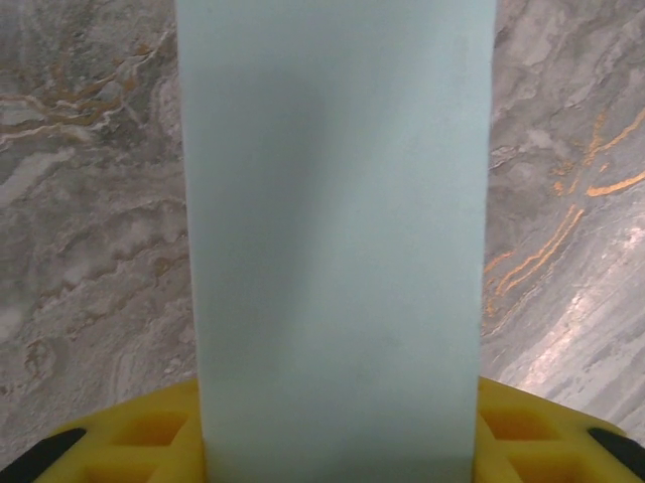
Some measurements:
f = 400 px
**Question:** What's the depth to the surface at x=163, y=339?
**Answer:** 18.3 cm or so.

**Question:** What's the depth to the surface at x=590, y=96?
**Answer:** 14.0 cm or so.

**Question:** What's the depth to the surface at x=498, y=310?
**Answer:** 15.7 cm or so.

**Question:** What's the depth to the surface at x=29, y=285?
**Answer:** 19.0 cm or so.

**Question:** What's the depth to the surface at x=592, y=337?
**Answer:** 15.3 cm or so.

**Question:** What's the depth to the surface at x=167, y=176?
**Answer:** 17.0 cm or so.

